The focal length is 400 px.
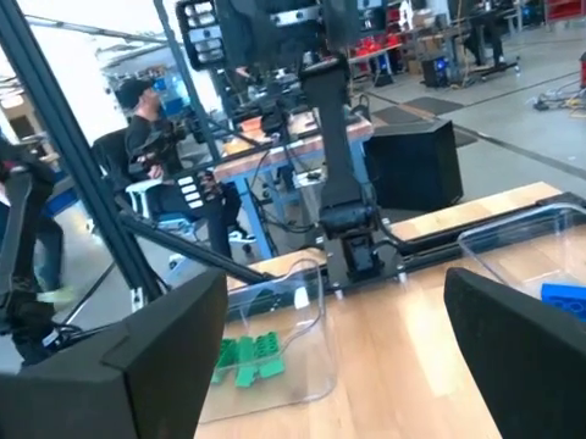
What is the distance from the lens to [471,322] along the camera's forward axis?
9.2 centimetres

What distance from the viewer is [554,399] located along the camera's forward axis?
0.07 meters

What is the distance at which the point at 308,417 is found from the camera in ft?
1.47

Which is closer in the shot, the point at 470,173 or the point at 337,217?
the point at 337,217

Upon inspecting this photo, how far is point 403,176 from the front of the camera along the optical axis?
8.442ft

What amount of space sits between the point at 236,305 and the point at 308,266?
151 mm

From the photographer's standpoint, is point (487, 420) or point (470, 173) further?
point (470, 173)

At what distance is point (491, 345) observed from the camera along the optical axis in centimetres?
8.5

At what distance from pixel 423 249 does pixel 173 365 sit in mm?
648

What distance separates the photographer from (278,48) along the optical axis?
370 mm

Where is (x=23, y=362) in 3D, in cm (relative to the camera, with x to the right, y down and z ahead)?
(-47.3, 25.2, 70.5)

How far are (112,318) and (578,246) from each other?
8.556 ft

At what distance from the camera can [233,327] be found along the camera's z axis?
0.66 metres

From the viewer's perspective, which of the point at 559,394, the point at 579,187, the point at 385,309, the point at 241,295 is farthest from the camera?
the point at 579,187

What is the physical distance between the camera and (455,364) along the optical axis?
17.67 inches

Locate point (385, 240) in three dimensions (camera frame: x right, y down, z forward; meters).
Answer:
(0.156, 0.036, 0.662)

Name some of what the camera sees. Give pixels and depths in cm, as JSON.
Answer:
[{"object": "blue block", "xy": [576, 298], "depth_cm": 40.5}, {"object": "green blocks", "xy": [250, 357], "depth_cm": 55.0}]

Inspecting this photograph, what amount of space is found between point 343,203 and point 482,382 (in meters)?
0.54
